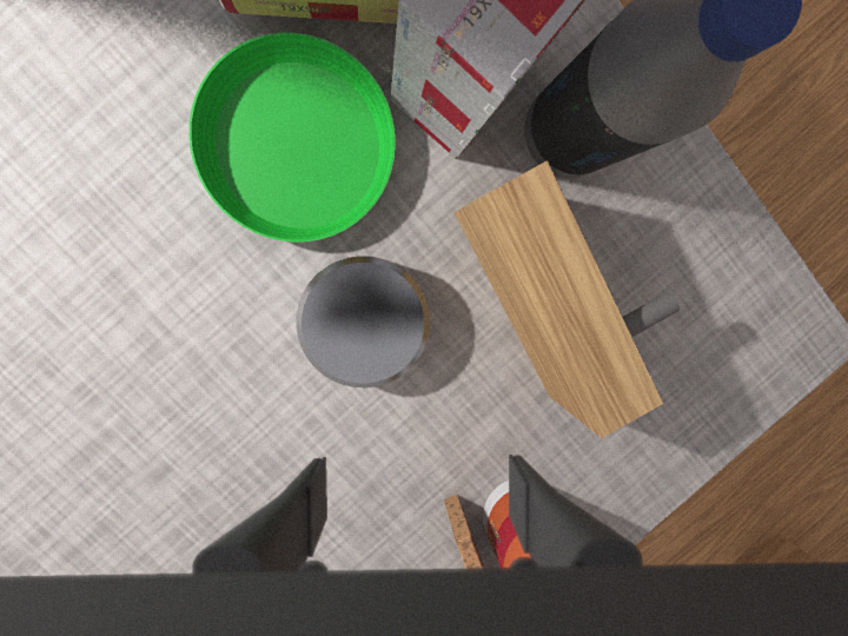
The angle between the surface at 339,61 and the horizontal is 66°.
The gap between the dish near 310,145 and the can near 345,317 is 1.6 cm.
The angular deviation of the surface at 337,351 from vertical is 90°.
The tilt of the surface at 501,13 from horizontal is 0°.
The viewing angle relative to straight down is 9°.
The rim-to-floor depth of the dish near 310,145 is 1.9 cm.
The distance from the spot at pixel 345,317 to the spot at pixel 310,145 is 11.8 cm.
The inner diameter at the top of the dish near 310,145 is 12.3 cm.
